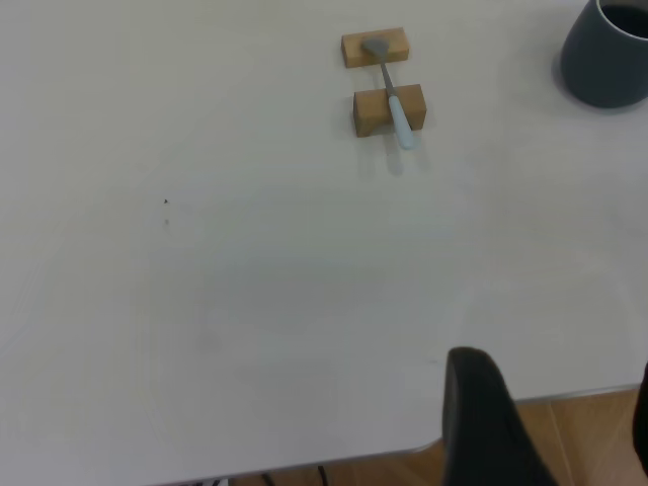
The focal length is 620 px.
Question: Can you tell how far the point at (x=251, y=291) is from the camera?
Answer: 0.499 m.

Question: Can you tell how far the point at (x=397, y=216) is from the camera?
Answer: 0.529 m.

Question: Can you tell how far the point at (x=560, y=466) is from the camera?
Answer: 1.171 m.

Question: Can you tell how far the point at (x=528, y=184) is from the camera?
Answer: 0.543 m.

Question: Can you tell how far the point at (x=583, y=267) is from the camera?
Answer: 0.507 m.

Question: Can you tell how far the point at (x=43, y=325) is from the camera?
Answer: 0.487 m.

